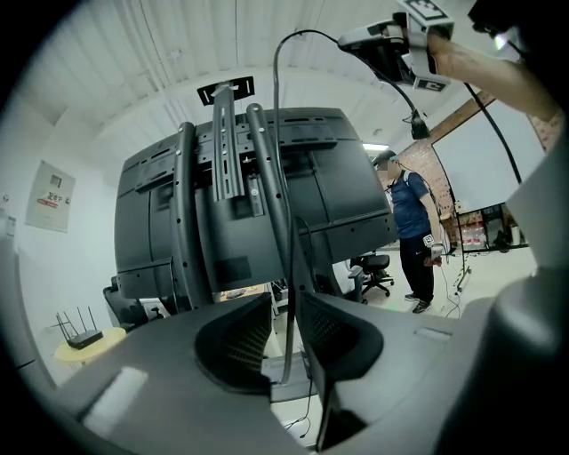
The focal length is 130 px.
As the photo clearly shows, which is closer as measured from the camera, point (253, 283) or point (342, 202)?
point (253, 283)

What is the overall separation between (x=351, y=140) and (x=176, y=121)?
2.095 meters

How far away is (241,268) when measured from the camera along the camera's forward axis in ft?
1.052

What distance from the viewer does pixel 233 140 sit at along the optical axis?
1.056 feet

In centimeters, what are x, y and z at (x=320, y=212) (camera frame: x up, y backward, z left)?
(4.3, -39.2, -11.0)

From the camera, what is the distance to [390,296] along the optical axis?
1432 millimetres

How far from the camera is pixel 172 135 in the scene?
17.45 inches

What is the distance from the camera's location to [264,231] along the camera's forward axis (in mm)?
342

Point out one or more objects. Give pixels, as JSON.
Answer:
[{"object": "thin black cable", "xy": [281, 178]}]

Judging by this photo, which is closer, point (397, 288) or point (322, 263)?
point (322, 263)

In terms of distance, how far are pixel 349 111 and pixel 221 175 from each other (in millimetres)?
2643

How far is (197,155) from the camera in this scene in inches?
12.38

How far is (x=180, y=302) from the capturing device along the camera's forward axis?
302 mm

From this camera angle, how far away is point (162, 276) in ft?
1.023

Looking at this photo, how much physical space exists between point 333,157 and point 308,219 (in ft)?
0.852

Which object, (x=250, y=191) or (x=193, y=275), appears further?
(x=250, y=191)

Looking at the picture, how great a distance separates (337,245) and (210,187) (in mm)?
401

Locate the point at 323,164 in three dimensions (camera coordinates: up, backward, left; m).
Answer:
(0.215, -0.427, -0.136)
